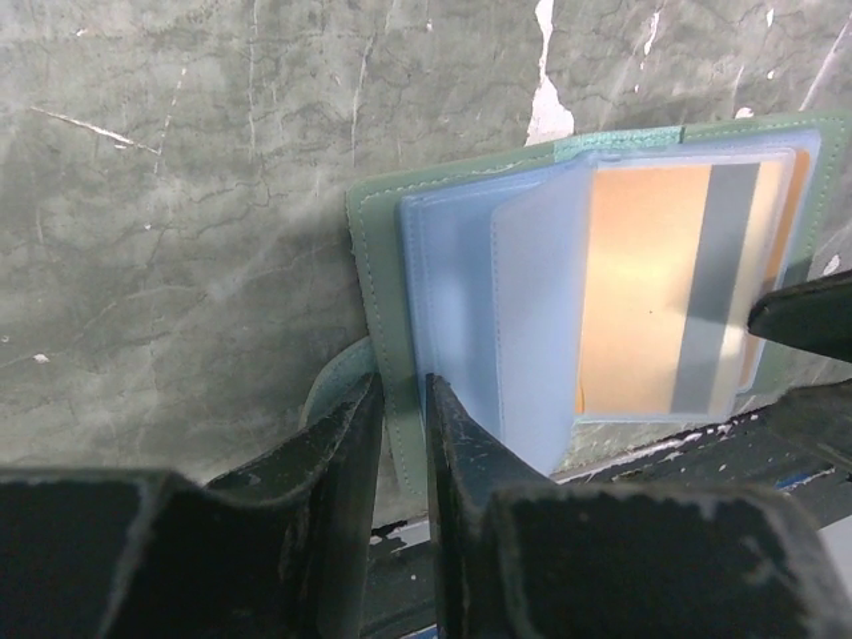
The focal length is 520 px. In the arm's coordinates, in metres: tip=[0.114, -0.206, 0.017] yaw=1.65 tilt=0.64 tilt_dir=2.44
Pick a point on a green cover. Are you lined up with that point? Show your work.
Green cover: at (376, 254)
Spot straight below the gripper: (420, 379)
Gap right in the image ≈ -0.011 m
Gap up in the image ≈ 0.039 m
Image right, in the arm's axes = (cos(yaw), sin(yaw)) = (cos(1.65), sin(1.65)) = (-0.079, 0.997)
Image up, in the arm's axes = (-sin(yaw), cos(yaw)) = (-0.997, -0.079)
Move = gap right × image right + gap up × image up = -0.011 × (-0.079, 0.997) + 0.039 × (-0.997, -0.079) = (-0.038, -0.014) m
Target = tip + move = (0.114, -0.206) + (-0.038, -0.014) = (0.076, -0.220) m
Distance to move = √((-0.038)² + (-0.014)²) = 0.040 m
Lined up (within 0.02 m)? 0.040 ≥ 0.02, so no
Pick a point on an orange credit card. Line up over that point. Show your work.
Orange credit card: at (646, 285)
Spot straight below the gripper: (420, 379)
Gap right in the image ≈ 0.072 m
Gap up in the image ≈ 0.021 m
Image right, in the arm's axes = (cos(yaw), sin(yaw)) = (cos(1.65), sin(1.65)) = (-0.079, 0.997)
Image up, in the arm's axes = (-sin(yaw), cos(yaw)) = (-0.997, -0.079)
Move = gap right × image right + gap up × image up = 0.072 × (-0.079, 0.997) + 0.021 × (-0.997, -0.079) = (-0.027, 0.070) m
Target = tip + move = (0.114, -0.206) + (-0.027, 0.070) = (0.087, -0.136) m
Distance to move = √((-0.027)² + 0.070²) = 0.075 m
Lined up to begin with (within 0.02 m)? 0.075 ≥ 0.02, so no
